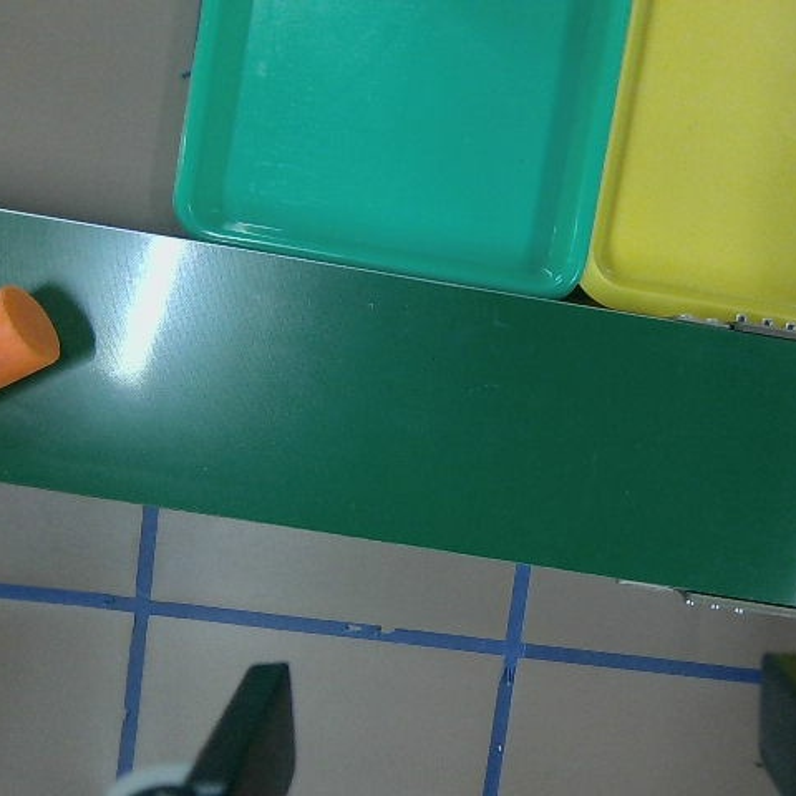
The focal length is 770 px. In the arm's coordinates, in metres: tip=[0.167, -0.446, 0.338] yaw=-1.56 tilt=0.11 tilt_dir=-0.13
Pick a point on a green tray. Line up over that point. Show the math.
Green tray: at (425, 140)
Going straight down, the gripper lands at: (480, 501)
Offset right in the picture ≈ -0.028 m
Offset up in the picture ≈ 0.221 m
Picture right, in the arm's axes = (cos(yaw), sin(yaw)) = (cos(-1.56), sin(-1.56)) = (0.011, -1.000)
Picture up, in the arm's axes = (-sin(yaw), cos(yaw)) = (1.000, 0.011)
Move = offset right × picture right + offset up × picture up = -0.028 × (0.011, -1.000) + 0.221 × (1.000, 0.011) = (0.221, 0.030) m
Target = tip + move = (0.167, -0.446) + (0.221, 0.030) = (0.388, -0.416) m
Distance to move = √(0.221² + 0.030²) = 0.223 m
Lined up to begin with (within 0.02 m)? 0.223 ≥ 0.02, so no
